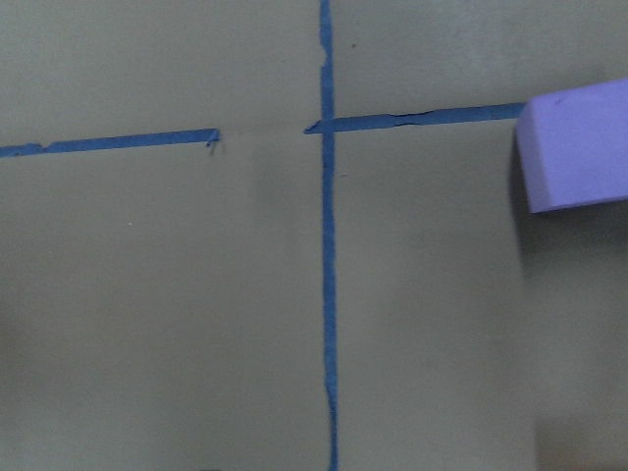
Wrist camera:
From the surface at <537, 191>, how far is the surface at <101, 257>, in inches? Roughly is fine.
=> 13 in
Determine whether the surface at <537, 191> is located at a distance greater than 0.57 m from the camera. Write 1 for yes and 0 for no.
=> 0
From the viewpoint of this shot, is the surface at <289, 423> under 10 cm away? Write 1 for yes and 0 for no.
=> 0
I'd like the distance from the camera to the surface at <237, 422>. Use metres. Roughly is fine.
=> 0.35 m
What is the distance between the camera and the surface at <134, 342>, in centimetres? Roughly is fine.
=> 38 cm
